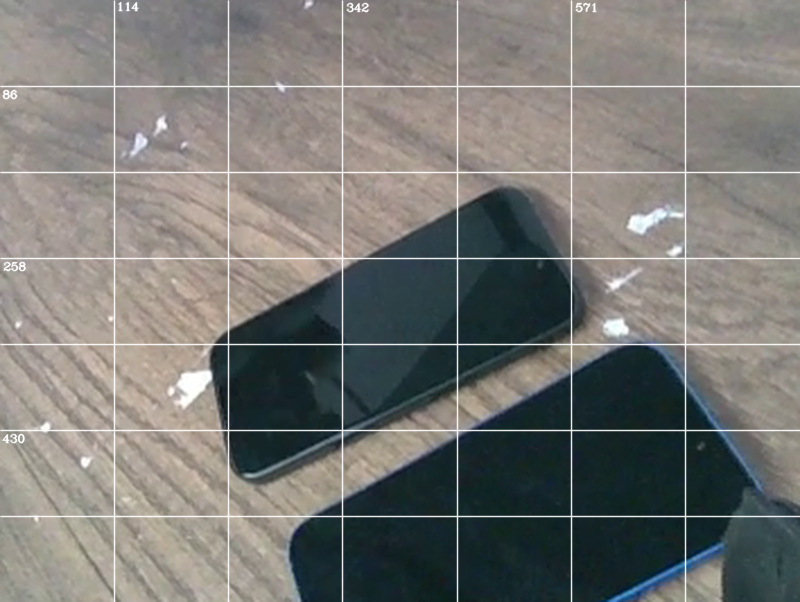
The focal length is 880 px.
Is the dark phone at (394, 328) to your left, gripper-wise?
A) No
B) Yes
A
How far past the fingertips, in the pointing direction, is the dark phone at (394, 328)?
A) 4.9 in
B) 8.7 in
B
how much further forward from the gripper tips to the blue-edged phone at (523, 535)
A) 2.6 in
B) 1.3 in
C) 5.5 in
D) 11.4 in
C
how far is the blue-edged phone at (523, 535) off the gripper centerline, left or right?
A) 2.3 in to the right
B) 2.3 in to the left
A
